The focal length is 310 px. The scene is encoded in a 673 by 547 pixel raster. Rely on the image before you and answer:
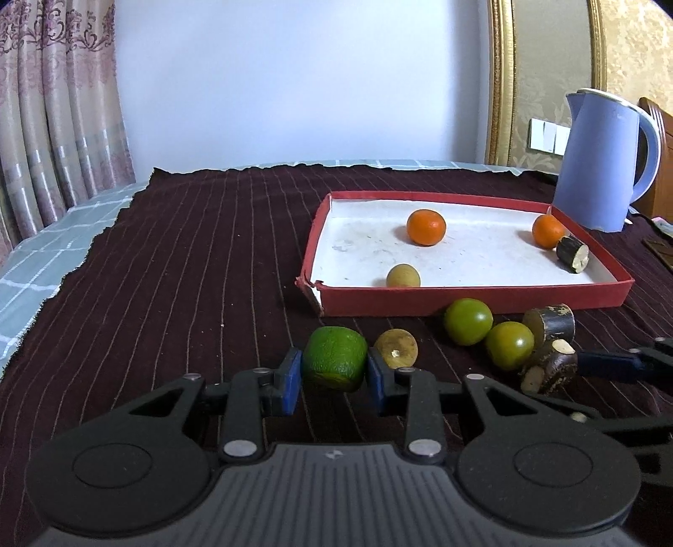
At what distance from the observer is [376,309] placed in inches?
8.95

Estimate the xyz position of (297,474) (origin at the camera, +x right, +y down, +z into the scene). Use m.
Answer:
(-0.007, 0.038, 0.053)

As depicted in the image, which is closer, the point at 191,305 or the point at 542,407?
the point at 542,407

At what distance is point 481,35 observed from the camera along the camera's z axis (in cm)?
61.4

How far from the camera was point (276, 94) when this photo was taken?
32.06 inches

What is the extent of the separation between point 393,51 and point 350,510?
0.97 m

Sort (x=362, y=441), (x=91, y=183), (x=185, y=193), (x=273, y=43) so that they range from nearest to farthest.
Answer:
(x=362, y=441) → (x=185, y=193) → (x=273, y=43) → (x=91, y=183)

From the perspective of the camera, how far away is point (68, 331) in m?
0.22

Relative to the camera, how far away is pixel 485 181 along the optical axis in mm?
530

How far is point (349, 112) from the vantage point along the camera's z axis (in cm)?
83.4

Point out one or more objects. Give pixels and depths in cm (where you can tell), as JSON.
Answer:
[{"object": "blue kettle", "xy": [606, 160]}, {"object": "dark striped cloth", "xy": [189, 274], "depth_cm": 29.5}, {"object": "red tray", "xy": [478, 293], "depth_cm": 21.1}, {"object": "brownish-yellow fruit", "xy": [396, 349], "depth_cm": 18.4}]

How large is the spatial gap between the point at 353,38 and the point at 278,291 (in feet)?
2.70

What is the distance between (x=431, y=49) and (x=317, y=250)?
0.80 metres

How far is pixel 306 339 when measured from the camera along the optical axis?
0.721 feet

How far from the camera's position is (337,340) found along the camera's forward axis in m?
0.14

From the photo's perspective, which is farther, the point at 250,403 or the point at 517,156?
the point at 517,156

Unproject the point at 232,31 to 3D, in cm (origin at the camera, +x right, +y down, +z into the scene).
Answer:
(-30.6, -75.2, 69.6)

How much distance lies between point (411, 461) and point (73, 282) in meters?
0.41
